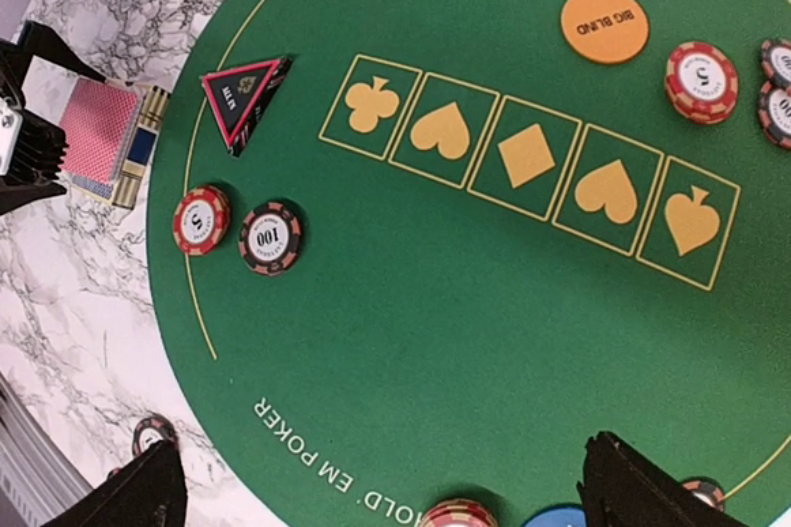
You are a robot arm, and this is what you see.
to line up with the gripper, the triangular marker at pixel (243, 98) should go in the frame to the right.
If the robot picked up the triangular marker at pixel (243, 98), it would carry it to the orange disc at pixel (606, 23) by moving it to the right in the frame.
